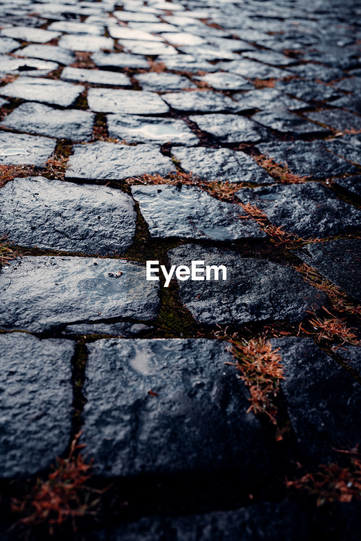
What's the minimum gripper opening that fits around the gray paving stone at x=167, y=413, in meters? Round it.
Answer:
0.16m
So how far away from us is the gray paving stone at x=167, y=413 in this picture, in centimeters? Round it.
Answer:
33cm
